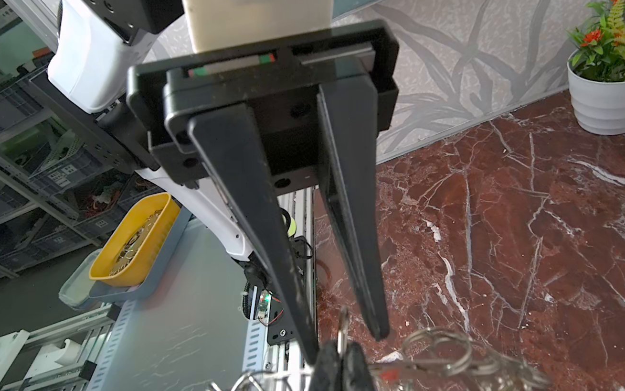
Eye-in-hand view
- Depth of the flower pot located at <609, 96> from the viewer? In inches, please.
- I'd estimate 18.0 in.
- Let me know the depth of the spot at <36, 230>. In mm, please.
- Maybe 2905 mm.
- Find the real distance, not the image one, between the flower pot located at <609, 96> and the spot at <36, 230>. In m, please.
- It's about 3.703 m.
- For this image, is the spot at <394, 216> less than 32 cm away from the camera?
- No
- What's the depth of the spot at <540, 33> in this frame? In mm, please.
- The spot at <540, 33> sits about 627 mm away.
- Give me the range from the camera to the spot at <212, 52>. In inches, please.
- It's 4.6 in away.
